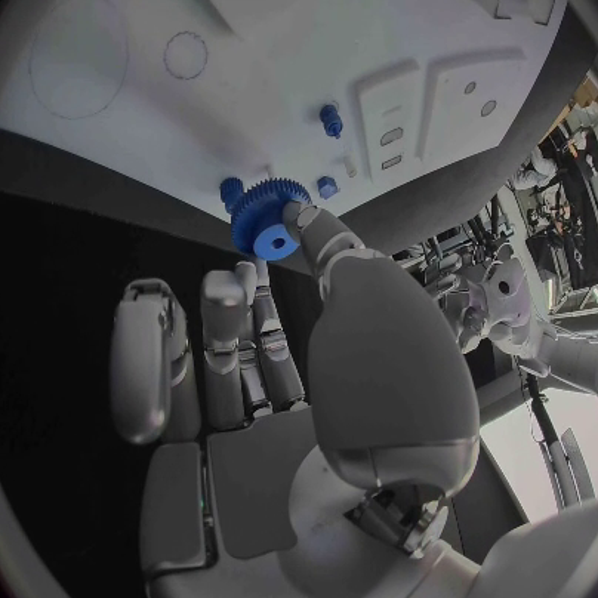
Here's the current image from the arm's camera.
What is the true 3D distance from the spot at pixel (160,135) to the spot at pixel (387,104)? about 0.160 m
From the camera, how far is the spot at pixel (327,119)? about 0.118 m
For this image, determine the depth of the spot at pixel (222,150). about 0.125 m
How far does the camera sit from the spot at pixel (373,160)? about 0.173 m
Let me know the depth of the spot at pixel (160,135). about 0.093 m
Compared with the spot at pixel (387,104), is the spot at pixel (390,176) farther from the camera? yes
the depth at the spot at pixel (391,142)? about 0.153 m
